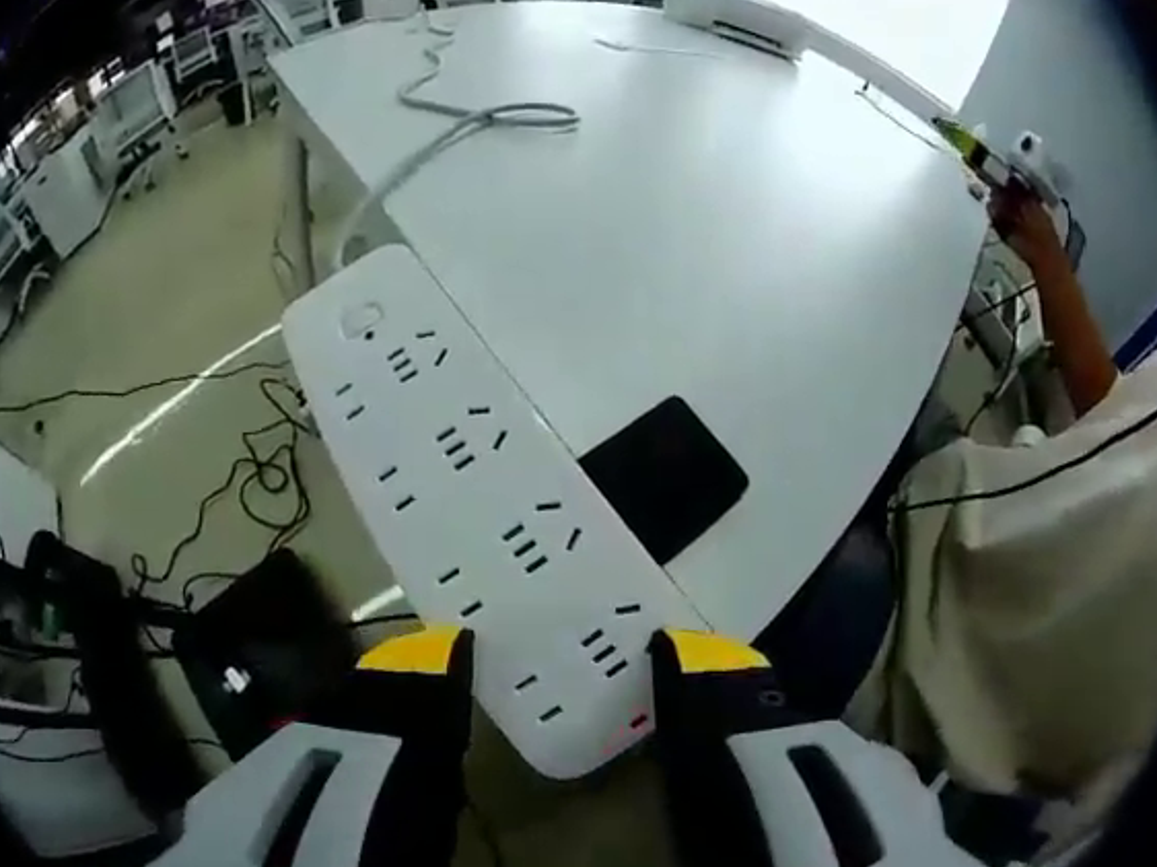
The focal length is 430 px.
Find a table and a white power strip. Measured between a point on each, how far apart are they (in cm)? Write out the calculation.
Table: at (731, 227), depth ≈ 24.0 cm
White power strip: at (476, 497), depth ≈ 14.0 cm
Difference in the image plane ≈ 20.8 cm
Depth difference = 24.0 − 14.0 = 10.0 cm
Distance = √(difference in the image plane² + depth difference²) = √(20.8² + 10.0²) = 23.1 cm
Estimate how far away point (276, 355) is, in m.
1.02
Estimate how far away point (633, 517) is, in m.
0.15
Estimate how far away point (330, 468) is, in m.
0.91
